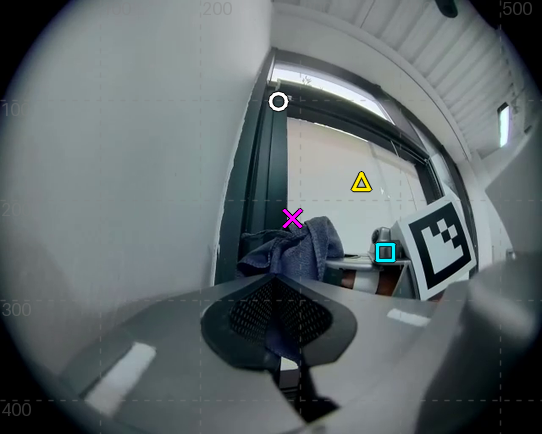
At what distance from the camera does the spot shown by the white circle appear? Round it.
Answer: I'd say 0.28 meters.
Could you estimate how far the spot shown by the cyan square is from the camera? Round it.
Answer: About 0.09 meters from the camera.
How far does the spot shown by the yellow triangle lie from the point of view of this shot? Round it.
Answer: Looks like 0.35 meters.
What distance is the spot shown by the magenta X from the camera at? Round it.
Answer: It's about 0.28 meters away.
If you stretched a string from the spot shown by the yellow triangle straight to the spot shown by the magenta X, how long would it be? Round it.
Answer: 0.27 meters or so.
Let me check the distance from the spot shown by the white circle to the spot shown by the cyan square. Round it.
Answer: 0.40 meters
